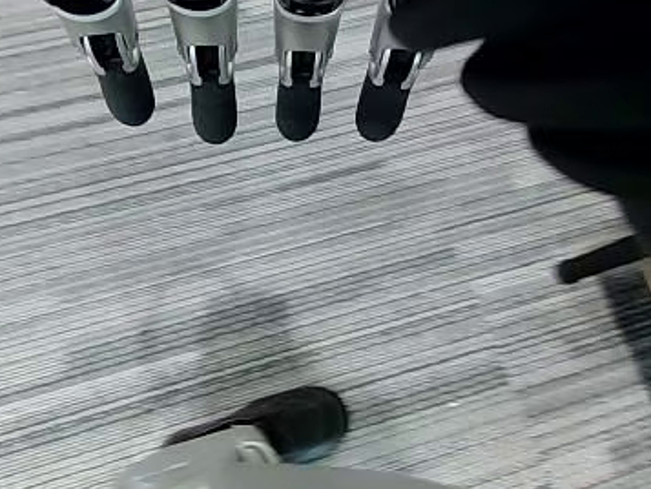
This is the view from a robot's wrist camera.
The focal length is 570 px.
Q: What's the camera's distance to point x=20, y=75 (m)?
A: Around 0.616 meters.
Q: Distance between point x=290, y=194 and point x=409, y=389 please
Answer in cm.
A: Around 24.2 centimeters.
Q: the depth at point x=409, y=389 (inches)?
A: Around 23.7 inches.
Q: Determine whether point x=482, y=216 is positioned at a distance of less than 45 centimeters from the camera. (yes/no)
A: No.
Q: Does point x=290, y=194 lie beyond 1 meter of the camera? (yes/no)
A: No.
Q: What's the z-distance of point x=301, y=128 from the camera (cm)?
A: Around 19.4 centimeters.
